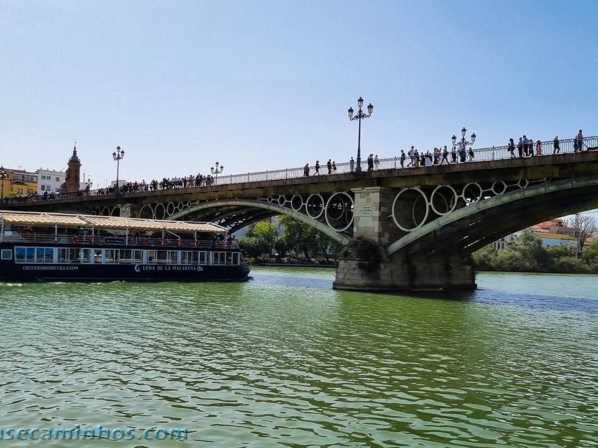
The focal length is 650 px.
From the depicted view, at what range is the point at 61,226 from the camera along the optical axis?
43.6m

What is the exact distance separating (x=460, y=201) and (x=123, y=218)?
2388 cm

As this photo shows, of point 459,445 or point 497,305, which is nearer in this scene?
point 459,445

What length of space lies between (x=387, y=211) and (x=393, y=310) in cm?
1200

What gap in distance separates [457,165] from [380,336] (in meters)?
16.9

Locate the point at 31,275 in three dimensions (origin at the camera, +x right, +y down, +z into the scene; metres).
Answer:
(-16.47, 3.17, 40.52)

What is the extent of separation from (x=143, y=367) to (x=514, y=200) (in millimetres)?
24163

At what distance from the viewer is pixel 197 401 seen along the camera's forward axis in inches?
490

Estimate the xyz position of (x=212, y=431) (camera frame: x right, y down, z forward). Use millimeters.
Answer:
(-1406, 3392, 10632)

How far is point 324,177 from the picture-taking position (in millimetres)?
42968

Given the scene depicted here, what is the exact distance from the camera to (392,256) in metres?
40.5

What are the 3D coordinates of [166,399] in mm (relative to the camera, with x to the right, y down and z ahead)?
(-2546, 3374, 12515)

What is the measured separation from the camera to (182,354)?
1713cm

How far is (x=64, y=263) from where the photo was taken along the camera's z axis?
41.9 metres

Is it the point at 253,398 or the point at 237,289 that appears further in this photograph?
the point at 237,289

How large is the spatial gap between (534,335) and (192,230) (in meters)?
29.7

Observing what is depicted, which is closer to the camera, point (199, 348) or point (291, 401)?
point (291, 401)

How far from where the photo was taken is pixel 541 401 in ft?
42.9

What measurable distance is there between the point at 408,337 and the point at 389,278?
18.8 m

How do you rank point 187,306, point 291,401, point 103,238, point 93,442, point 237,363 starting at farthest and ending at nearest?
point 103,238
point 187,306
point 237,363
point 291,401
point 93,442

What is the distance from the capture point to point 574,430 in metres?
11.1

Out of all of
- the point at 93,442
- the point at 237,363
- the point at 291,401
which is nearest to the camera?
the point at 93,442

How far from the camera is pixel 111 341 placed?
1891cm
